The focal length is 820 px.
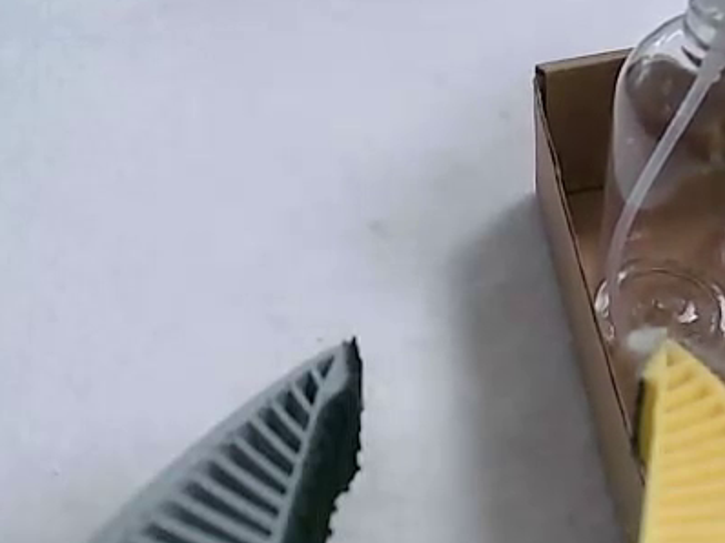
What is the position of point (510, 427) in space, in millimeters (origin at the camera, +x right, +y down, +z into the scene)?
(39, 41, 217)

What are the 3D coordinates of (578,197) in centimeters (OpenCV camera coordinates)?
(7.0, -2.4, 26.2)

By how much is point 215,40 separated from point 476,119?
0.395 feet

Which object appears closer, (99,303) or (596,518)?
(596,518)

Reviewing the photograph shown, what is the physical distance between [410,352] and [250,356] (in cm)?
4.7

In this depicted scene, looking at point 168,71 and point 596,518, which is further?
point 168,71

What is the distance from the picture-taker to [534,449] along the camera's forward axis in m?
0.212

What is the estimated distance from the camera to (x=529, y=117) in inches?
11.32

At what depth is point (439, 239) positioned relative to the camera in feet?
0.851

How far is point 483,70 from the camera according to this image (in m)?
0.306

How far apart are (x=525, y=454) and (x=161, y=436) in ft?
0.324

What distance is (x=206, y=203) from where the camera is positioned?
0.284 meters

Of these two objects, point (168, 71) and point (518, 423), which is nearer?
point (518, 423)

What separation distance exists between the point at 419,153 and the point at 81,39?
16.7 cm

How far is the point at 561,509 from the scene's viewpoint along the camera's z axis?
7.93 inches

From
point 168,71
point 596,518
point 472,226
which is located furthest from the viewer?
point 168,71

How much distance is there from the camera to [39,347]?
25.8 centimetres

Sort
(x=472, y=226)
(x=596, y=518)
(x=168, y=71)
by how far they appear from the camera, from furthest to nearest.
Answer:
1. (x=168, y=71)
2. (x=472, y=226)
3. (x=596, y=518)

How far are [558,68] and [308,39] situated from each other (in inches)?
5.42

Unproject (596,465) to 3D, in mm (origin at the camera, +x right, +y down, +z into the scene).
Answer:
(59, 49, 207)

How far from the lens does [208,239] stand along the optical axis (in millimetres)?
274

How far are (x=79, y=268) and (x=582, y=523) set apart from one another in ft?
0.575

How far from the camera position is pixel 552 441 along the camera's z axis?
0.212 metres
